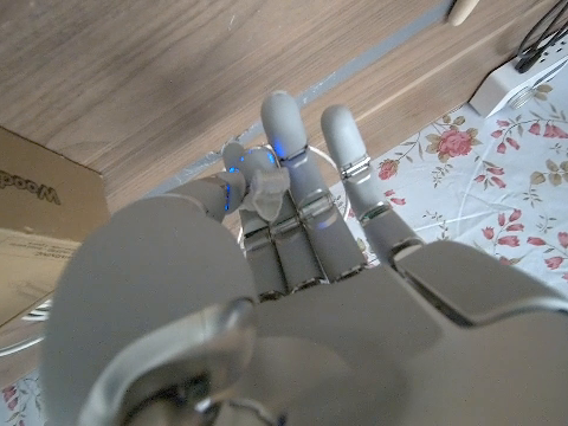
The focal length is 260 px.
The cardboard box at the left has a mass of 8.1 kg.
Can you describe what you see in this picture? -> A grey robotic hand with jointed fingers and small blue lights reaches over a floral cloth beside wood-grain panels, with a cardboard box on the left and a white power strip at the upper right.
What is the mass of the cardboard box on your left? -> The cardboard box has a mass of 8.1 kg.
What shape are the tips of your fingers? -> The fingertips are rounded, like smooth domes.
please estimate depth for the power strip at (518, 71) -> 0.448 m
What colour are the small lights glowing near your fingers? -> Blue
